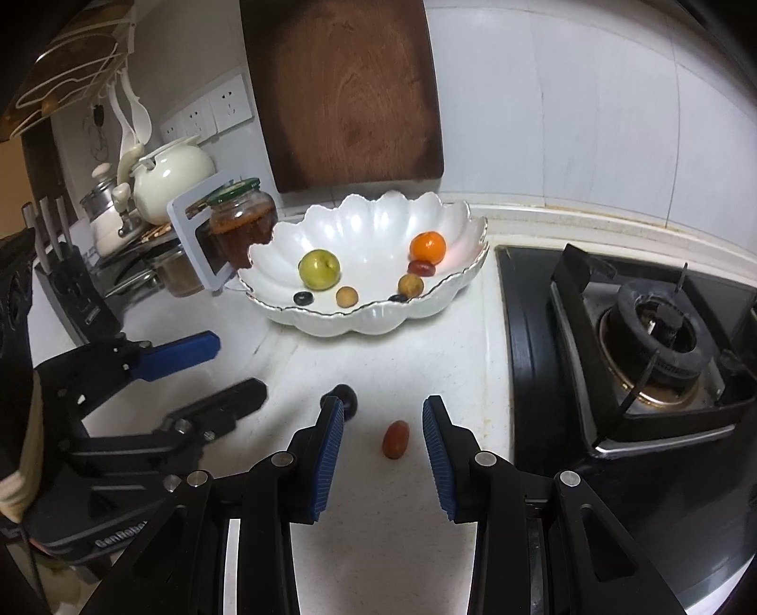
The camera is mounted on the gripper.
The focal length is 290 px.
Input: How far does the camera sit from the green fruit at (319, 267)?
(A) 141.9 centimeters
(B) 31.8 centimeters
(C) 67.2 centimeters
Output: (B) 31.8 centimeters
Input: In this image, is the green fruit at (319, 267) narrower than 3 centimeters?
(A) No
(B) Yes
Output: (A) No
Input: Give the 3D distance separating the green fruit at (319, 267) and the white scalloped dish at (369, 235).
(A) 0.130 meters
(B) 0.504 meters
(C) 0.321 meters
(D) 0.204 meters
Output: (A) 0.130 meters
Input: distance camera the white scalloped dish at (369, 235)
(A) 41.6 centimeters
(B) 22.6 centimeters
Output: (A) 41.6 centimeters
